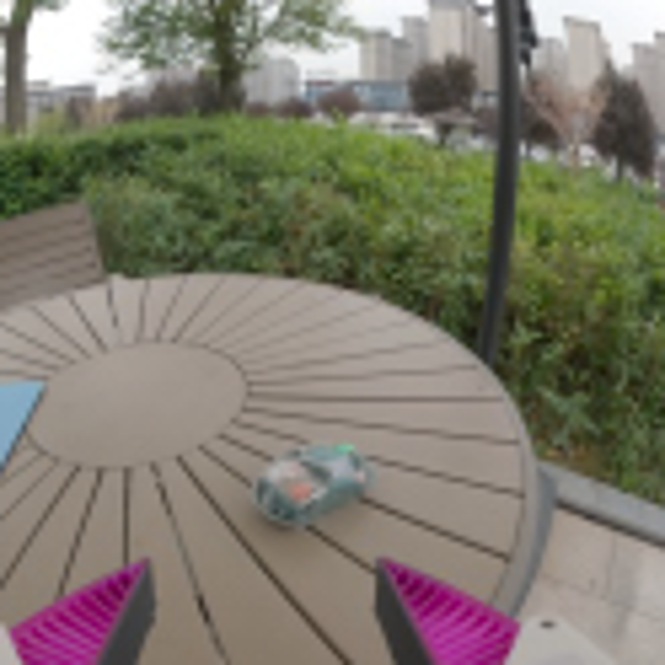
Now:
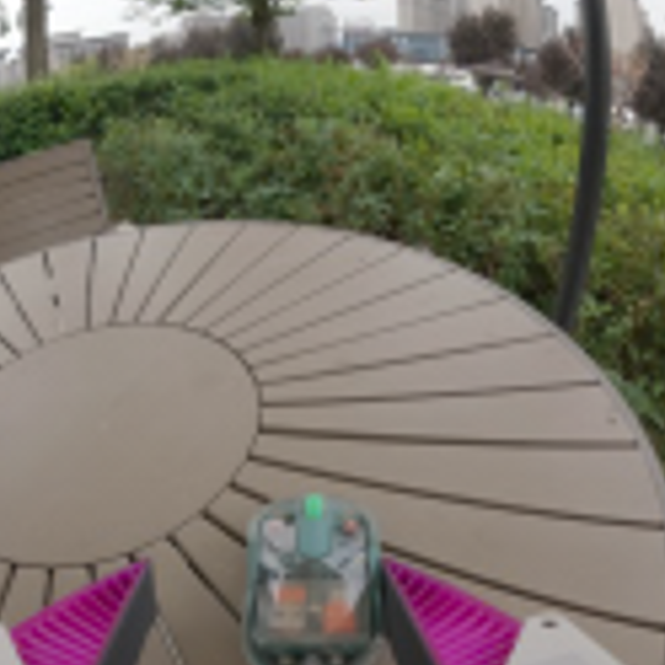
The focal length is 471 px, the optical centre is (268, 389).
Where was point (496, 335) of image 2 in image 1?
[406, 342]
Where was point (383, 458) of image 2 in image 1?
[326, 407]
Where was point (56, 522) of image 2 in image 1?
[127, 447]
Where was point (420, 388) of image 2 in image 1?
[350, 373]
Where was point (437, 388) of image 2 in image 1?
[361, 372]
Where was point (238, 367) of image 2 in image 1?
[233, 365]
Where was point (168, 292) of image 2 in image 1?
[177, 322]
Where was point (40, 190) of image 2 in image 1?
[44, 243]
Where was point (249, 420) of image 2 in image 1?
[243, 392]
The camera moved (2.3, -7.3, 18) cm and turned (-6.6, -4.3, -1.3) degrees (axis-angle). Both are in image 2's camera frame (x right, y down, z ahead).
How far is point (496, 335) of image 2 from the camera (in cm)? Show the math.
Same point in image 1: (406, 342)
Lens distortion: too large to triangulate
Depth: about 36.6 cm
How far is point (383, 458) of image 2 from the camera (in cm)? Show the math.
Same point in image 1: (326, 407)
Lens distortion: small
With the camera's turn undone = (326, 407) rotated by (6.6, 4.3, 1.3) degrees = (363, 354)
Shift in y = 354 - 458 = -104 px
Pixels from centre = 354 - 389 = -35 px
Depth = (focal length * move down - pixels from centre * move ahead) / shift = (471 * (-7.3) - (-35) * 18) / (-104) = (-3438.3 - (-630)) / (-104) = -2808.3 / (-104) = 27.0 cm
